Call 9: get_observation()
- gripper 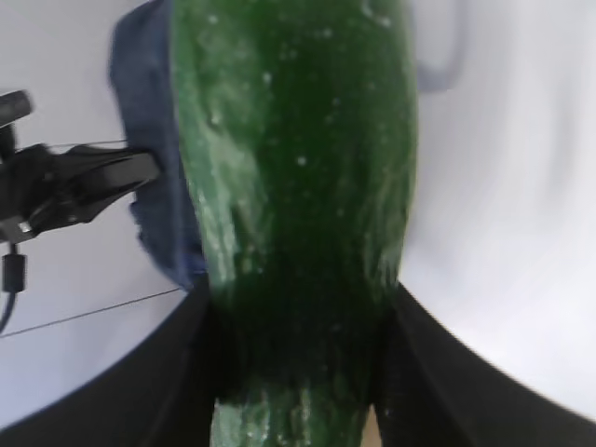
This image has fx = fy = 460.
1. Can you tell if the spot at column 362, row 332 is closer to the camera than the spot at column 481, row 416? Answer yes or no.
no
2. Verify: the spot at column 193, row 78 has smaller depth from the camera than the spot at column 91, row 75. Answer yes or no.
yes
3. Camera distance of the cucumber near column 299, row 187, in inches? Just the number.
3.0
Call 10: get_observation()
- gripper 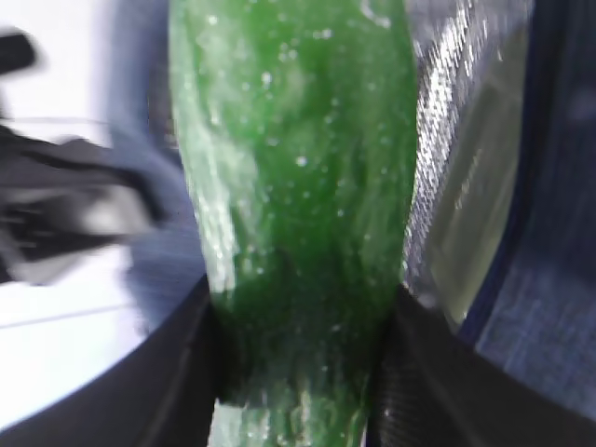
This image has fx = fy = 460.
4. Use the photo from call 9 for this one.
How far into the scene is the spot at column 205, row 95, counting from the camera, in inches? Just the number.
3.0
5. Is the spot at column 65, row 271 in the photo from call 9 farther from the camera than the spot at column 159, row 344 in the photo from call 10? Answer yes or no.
yes
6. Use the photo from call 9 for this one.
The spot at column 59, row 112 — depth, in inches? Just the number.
32.5
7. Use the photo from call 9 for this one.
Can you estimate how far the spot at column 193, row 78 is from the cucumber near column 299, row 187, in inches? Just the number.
1.0
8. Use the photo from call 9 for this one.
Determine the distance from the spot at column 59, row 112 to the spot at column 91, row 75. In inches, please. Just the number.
3.5
